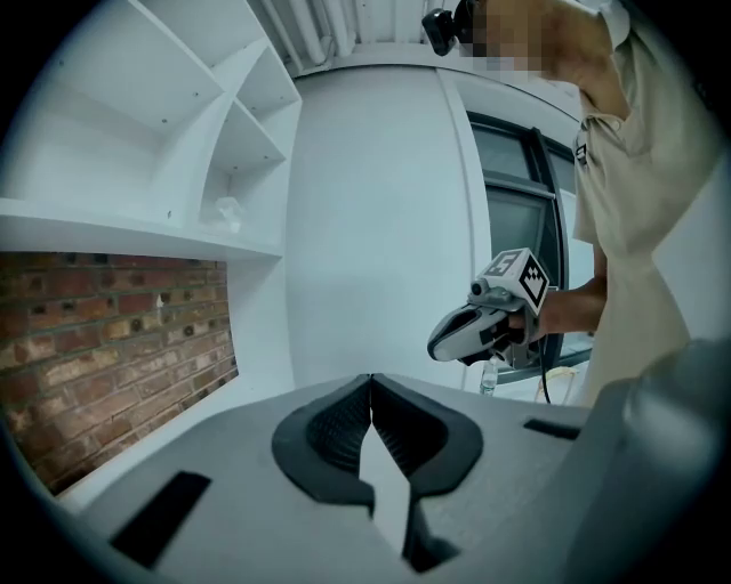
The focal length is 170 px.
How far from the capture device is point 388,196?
0.751m

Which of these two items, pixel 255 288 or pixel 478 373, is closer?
pixel 255 288

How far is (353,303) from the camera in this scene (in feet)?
2.612

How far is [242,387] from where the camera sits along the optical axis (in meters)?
0.529

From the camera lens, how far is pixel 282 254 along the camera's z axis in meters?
0.495

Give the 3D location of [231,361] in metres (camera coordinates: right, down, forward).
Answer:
(-0.576, 0.298, 0.596)

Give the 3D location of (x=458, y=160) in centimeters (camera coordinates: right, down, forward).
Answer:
(47.9, -68.6, 70.8)

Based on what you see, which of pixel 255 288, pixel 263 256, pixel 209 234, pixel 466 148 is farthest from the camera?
pixel 466 148

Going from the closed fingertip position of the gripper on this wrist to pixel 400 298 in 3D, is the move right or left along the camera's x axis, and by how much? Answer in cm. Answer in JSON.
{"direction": "right", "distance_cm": 14.6}

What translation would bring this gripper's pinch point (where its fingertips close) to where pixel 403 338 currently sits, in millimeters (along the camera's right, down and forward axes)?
(167, 169, 679)

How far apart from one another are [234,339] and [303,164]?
90.9 cm

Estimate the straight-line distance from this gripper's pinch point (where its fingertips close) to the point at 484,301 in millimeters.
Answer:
206

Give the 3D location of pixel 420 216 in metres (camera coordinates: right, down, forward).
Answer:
(0.253, -0.352, 0.747)

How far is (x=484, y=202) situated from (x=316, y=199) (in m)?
0.843

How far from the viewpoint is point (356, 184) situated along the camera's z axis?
75.9 centimetres

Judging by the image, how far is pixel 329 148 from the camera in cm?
75.8

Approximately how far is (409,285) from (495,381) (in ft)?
2.749

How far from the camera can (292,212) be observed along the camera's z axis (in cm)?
80.0

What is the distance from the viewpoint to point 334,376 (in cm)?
83.2

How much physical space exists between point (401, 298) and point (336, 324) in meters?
0.331

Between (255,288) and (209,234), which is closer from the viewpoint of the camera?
(209,234)

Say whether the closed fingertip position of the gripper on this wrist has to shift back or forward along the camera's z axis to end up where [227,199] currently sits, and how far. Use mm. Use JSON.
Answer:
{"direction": "forward", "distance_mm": 194}

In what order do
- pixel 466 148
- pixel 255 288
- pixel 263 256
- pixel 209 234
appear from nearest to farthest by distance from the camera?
1. pixel 209 234
2. pixel 263 256
3. pixel 255 288
4. pixel 466 148

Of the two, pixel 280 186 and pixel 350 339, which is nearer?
pixel 280 186

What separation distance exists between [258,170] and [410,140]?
753 millimetres

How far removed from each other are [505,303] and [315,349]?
82.6cm

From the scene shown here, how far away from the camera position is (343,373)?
0.825m
